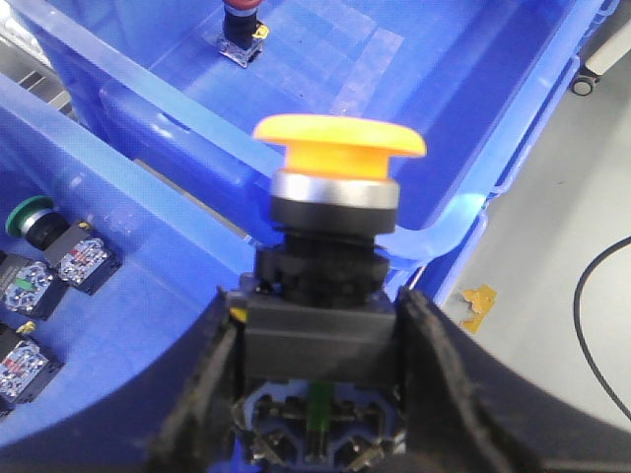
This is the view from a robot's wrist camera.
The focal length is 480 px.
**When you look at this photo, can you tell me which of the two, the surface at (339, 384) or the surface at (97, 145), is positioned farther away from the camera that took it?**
the surface at (97, 145)

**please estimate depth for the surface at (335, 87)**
0.480m

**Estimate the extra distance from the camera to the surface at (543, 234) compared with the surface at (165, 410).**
1.407m

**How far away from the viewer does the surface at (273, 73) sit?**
0.478m

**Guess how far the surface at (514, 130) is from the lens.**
0.276m

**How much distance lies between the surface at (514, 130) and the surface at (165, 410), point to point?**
0.259m

